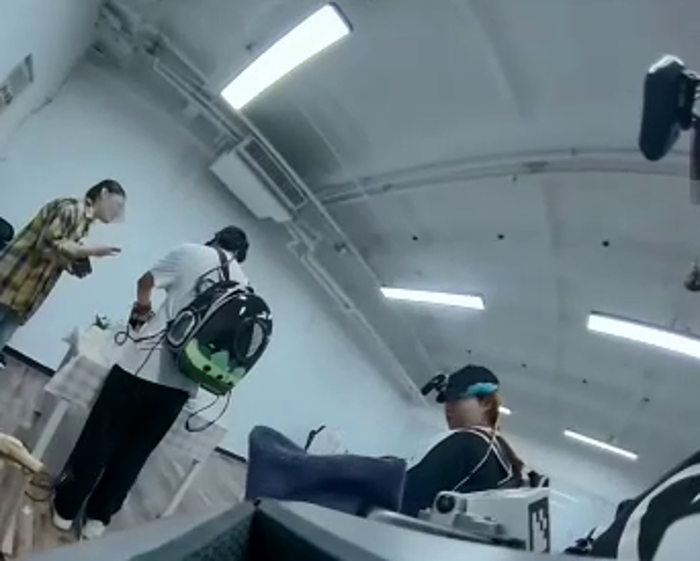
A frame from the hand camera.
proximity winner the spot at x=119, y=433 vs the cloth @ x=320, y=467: the cloth @ x=320, y=467
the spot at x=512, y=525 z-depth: 18.0cm
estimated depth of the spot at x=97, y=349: 125.9cm
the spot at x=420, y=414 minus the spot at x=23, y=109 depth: 438.7cm
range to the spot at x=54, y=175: 211.3cm
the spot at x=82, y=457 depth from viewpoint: 81.1cm
